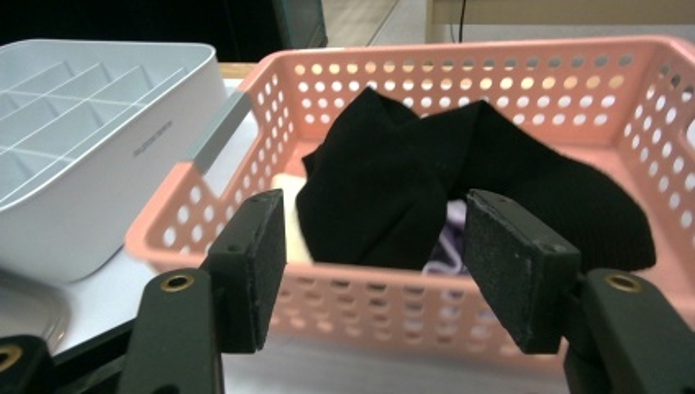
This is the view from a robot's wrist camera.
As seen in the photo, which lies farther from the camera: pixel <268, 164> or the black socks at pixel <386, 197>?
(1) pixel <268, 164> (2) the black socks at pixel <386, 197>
(1) pixel <268, 164>

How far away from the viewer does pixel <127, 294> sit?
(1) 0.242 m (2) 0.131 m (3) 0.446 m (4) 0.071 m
(1) 0.242 m

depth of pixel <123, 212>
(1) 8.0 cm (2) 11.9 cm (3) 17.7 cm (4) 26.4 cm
(4) 26.4 cm

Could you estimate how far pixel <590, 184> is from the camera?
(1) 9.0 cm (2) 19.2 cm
(2) 19.2 cm

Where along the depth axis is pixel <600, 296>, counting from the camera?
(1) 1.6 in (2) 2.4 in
(2) 2.4 in

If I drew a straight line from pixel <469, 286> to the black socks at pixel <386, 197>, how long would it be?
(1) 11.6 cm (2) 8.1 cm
(2) 8.1 cm

